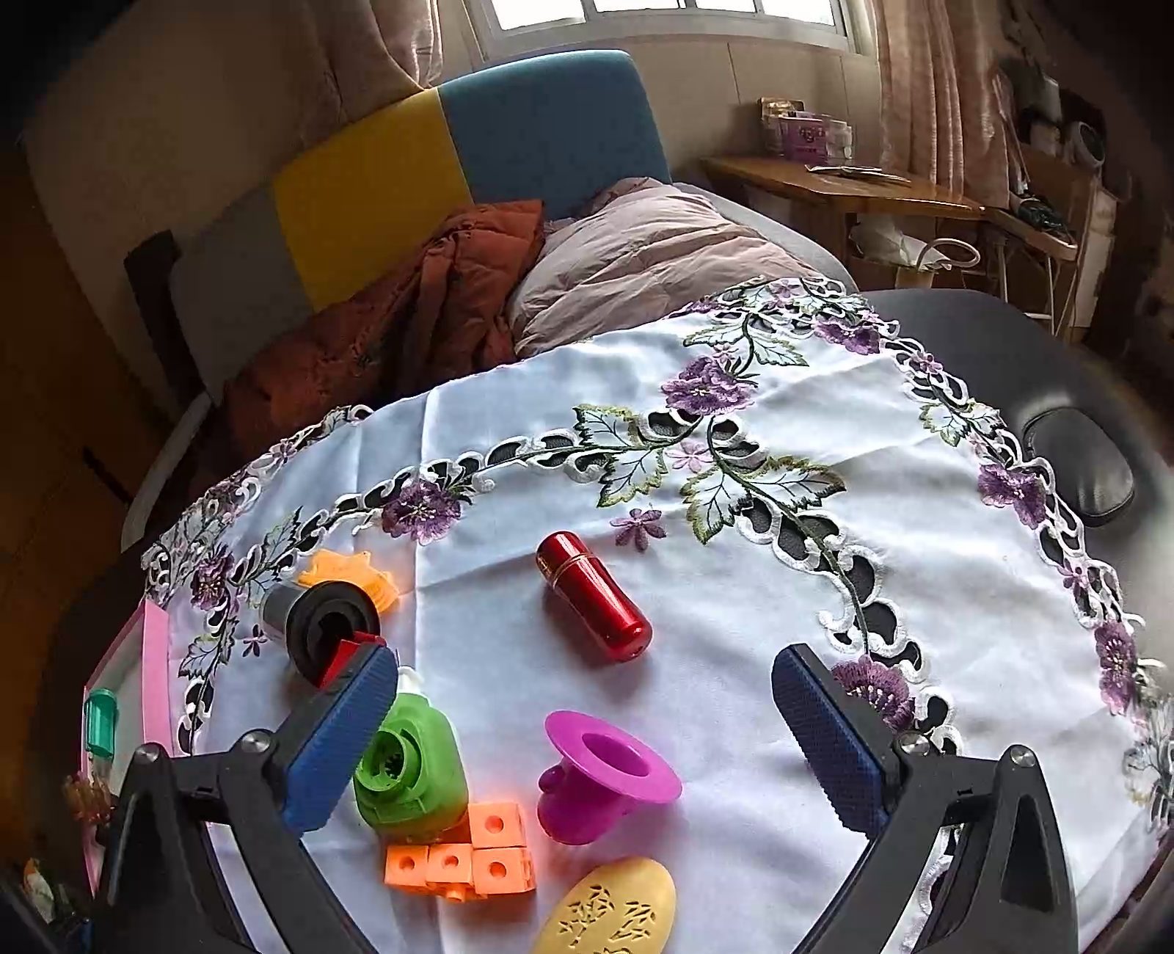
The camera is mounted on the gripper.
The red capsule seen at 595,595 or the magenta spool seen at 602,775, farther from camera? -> The red capsule is further.
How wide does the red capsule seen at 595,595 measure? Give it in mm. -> That'd be about 23 mm.
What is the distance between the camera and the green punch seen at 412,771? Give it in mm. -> Looks like 146 mm.
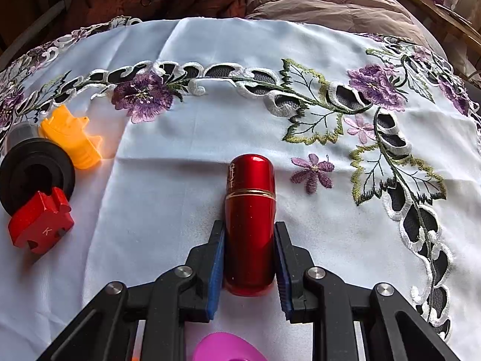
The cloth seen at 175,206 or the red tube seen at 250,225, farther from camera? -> The cloth is further.
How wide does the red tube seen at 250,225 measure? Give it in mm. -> That'd be about 23 mm.
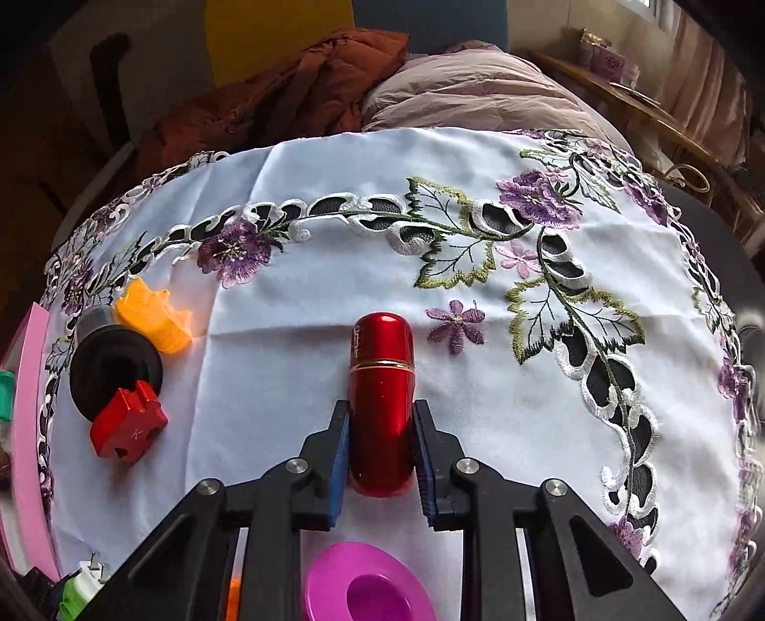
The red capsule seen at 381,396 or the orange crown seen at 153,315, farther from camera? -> The orange crown is further.
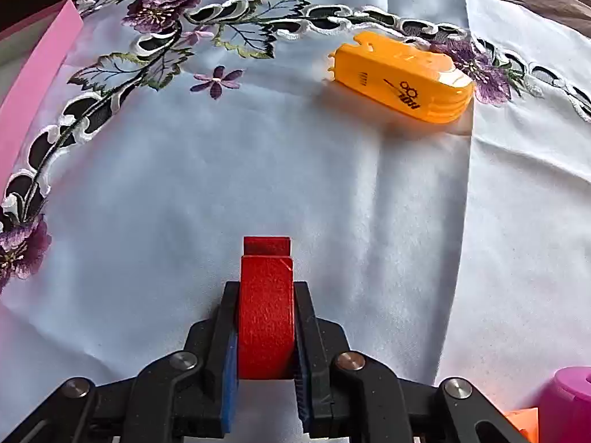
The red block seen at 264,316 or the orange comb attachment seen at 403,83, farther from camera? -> The orange comb attachment is further.
